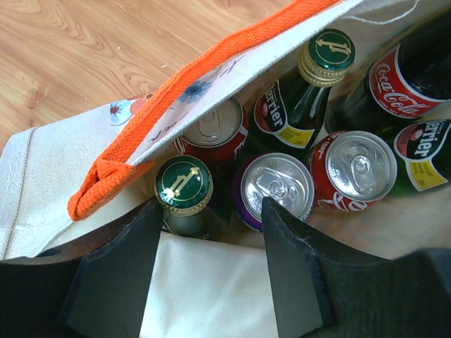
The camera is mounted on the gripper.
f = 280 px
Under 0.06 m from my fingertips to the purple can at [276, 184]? nope
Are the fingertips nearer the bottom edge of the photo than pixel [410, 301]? nope
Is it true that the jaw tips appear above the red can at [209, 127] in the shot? nope
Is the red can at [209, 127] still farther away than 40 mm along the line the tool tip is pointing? yep
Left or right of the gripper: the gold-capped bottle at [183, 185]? left
